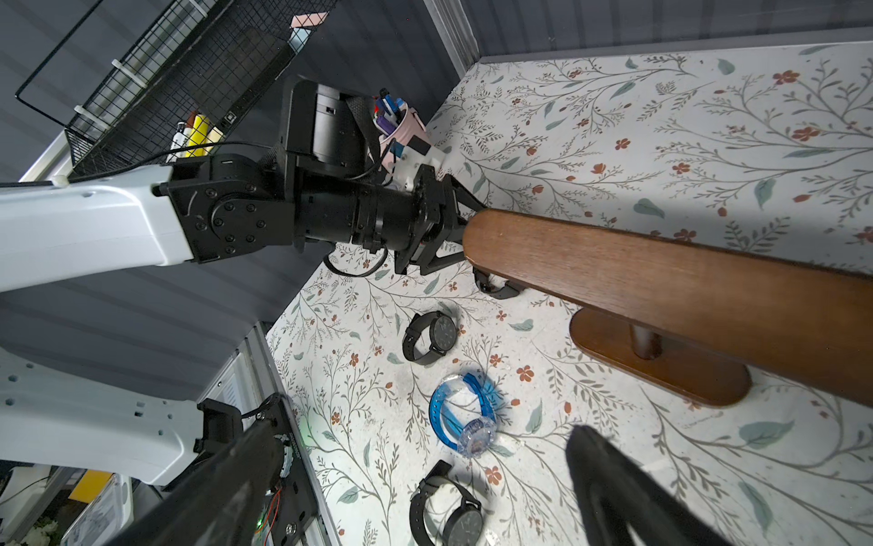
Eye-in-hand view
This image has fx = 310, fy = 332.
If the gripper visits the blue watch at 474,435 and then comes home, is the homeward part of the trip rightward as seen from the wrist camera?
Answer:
no
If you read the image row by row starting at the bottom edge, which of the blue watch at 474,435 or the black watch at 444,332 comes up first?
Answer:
the blue watch
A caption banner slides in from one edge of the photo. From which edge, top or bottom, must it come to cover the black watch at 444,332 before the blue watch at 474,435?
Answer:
top
